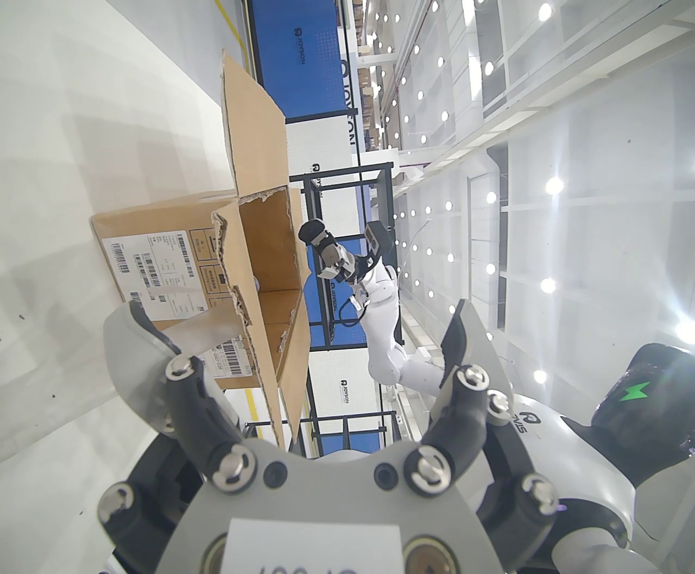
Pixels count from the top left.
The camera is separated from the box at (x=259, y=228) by 0.56 m.
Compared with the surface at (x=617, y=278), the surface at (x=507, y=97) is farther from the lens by 0.76 m.
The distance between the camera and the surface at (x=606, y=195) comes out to 3.21 m.
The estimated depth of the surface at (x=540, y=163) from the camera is 3.98 m.
